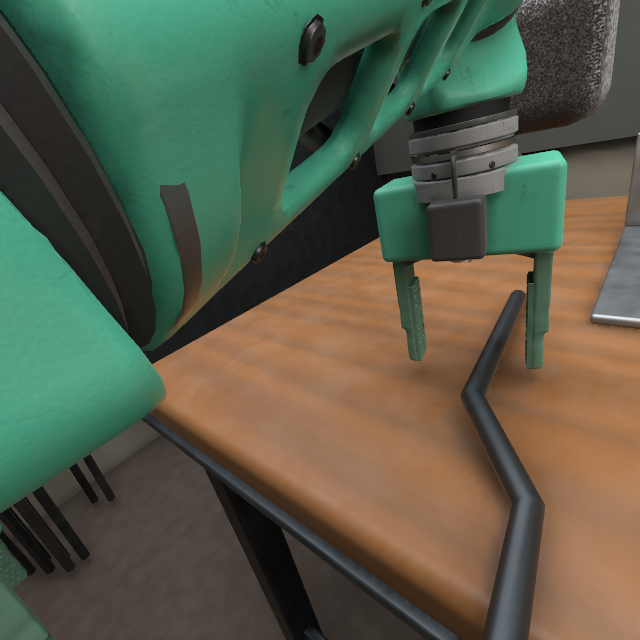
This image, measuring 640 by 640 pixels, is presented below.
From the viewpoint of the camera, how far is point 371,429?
0.27 metres

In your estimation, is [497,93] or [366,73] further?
[497,93]

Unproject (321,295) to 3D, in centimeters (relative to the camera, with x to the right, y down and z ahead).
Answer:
(0.2, -3.7, 54.1)

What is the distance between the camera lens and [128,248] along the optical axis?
0.122ft

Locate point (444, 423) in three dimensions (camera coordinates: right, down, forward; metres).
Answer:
(0.090, 0.075, 0.259)

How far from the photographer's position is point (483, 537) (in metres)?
0.18

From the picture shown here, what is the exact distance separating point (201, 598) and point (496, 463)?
1.01 meters

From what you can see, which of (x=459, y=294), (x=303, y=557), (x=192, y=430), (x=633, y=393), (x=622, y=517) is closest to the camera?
(x=622, y=517)

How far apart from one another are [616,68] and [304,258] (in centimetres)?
129.5

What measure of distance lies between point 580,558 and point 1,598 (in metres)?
0.30

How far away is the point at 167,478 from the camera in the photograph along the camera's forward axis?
130.1 centimetres

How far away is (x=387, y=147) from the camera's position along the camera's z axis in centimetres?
186.9

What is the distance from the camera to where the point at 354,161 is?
0.367 ft

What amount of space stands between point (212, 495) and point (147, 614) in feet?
1.11

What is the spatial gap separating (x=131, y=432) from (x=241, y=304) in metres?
0.68

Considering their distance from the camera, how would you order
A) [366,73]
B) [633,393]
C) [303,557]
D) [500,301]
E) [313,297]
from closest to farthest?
[366,73] → [633,393] → [500,301] → [313,297] → [303,557]

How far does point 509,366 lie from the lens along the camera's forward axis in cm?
30.1

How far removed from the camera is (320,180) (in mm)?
95

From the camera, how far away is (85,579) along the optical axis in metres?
1.01

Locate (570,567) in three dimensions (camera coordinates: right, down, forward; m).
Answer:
(0.115, 0.113, 0.165)

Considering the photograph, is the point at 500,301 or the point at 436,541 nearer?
the point at 436,541

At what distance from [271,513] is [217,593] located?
874 mm
